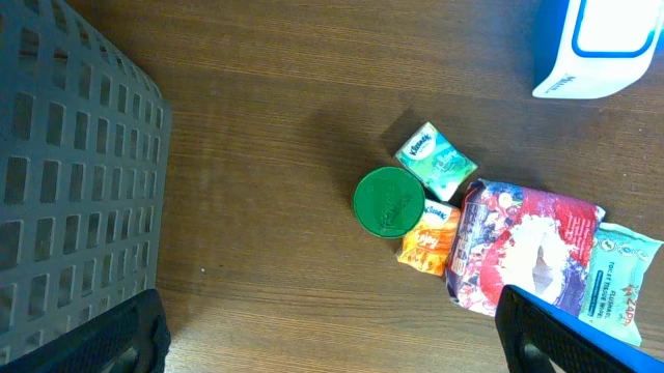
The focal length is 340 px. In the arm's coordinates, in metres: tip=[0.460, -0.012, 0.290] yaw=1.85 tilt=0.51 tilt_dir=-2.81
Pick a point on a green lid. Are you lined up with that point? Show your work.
Green lid: at (388, 198)
Going straight down, the gripper lands at: (340, 228)
Gap right in the image ≈ 0.045 m
Gap up in the image ≈ 0.034 m
Image right, in the arm's axes = (cos(yaw), sin(yaw)) = (cos(1.85), sin(1.85)) = (-0.276, 0.961)
Image up, in the arm's axes = (-sin(yaw), cos(yaw)) = (-0.961, -0.276)
Move = gap right · image right + gap up · image up = 0.045 · (-0.276, 0.961) + 0.034 · (-0.961, -0.276) = (-0.045, 0.034) m
Goal = tip + move = (0.460, -0.012) + (-0.045, 0.034) = (0.415, 0.022) m
Distance to move = √((-0.045)² + 0.034²) = 0.056 m
Lined up (within 0.02 m)? 0.056 ≥ 0.02, so no
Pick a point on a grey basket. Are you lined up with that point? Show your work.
Grey basket: at (86, 112)
Going straight down, the gripper lands at: (340, 228)
Gap right in the image ≈ -0.187 m
Gap up in the image ≈ 0.094 m
Image right, in the arm's axes = (cos(yaw), sin(yaw)) = (cos(1.85), sin(1.85)) = (-0.276, 0.961)
Image up, in the arm's axes = (-sin(yaw), cos(yaw)) = (-0.961, -0.276)
Move = gap right · image right + gap up · image up = -0.187 · (-0.276, 0.961) + 0.094 · (-0.961, -0.276) = (-0.039, -0.206) m
Goal = tip + move = (0.460, -0.012) + (-0.039, -0.206) = (0.421, -0.218) m
Distance to move = √((-0.039)² + (-0.206)²) = 0.210 m
Lined up (within 0.02 m)? 0.210 ≥ 0.02, so no
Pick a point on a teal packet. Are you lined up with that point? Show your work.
Teal packet: at (427, 155)
Going straight down, the gripper lands at: (340, 228)
Gap right in the image ≈ 0.093 m
Gap up in the image ≈ 0.081 m
Image right, in the arm's axes = (cos(yaw), sin(yaw)) = (cos(1.85), sin(1.85)) = (-0.276, 0.961)
Image up, in the arm's axes = (-sin(yaw), cos(yaw)) = (-0.961, -0.276)
Move = gap right · image right + gap up · image up = 0.093 · (-0.276, 0.961) + 0.081 · (-0.961, -0.276) = (-0.104, 0.067) m
Goal = tip + move = (0.460, -0.012) + (-0.104, 0.067) = (0.356, 0.055) m
Distance to move = √((-0.104)² + 0.067²) = 0.124 m
Lined up (within 0.02 m)? 0.124 ≥ 0.02, so no
